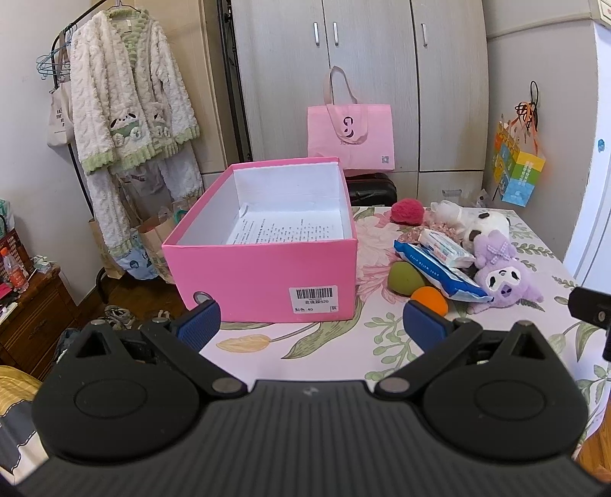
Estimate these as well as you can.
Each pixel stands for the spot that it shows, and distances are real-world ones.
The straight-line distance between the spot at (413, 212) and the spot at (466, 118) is 34.7 in.
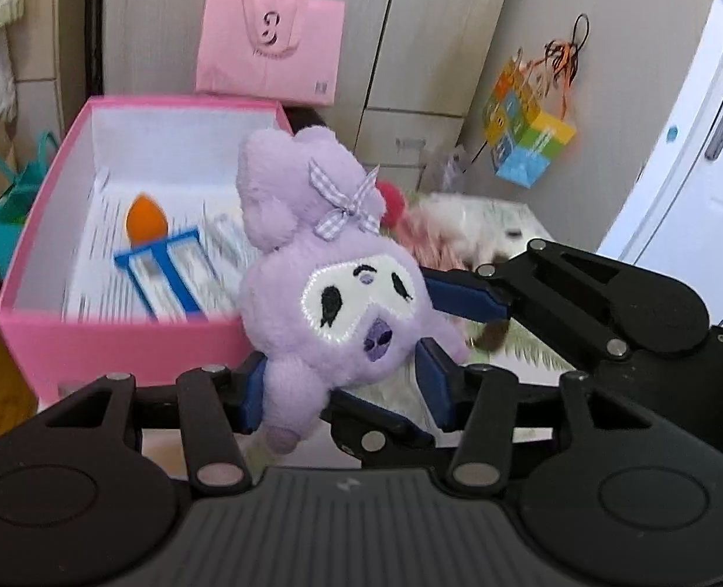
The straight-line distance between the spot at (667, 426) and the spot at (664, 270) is 43.9 in.
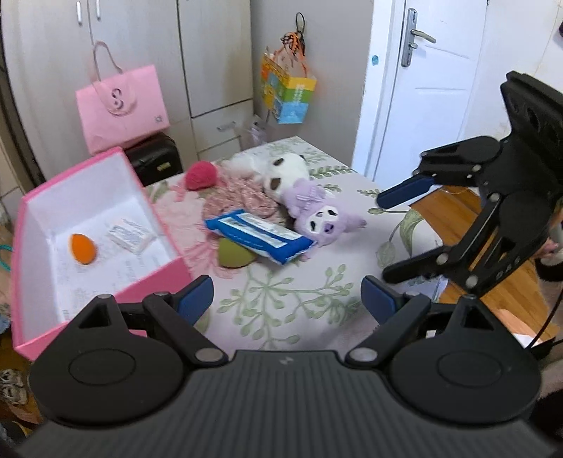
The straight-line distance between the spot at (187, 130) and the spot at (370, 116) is 31.1 in.
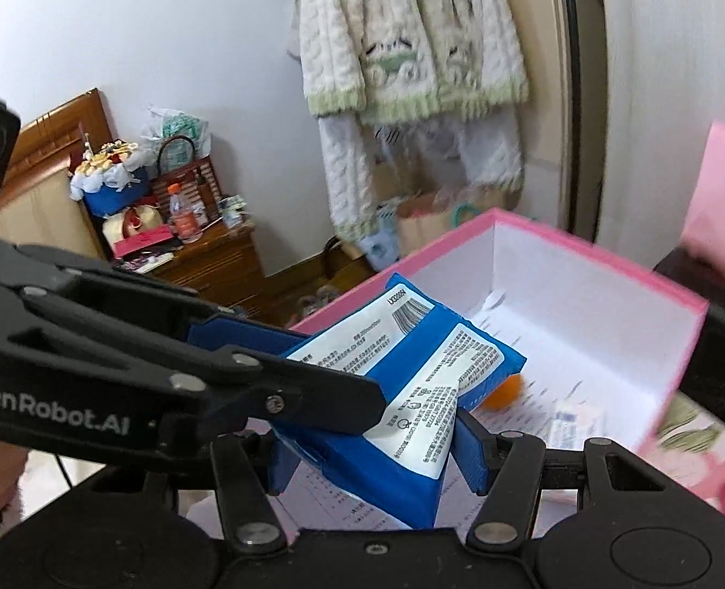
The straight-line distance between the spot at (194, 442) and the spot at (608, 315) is 12.6 in.
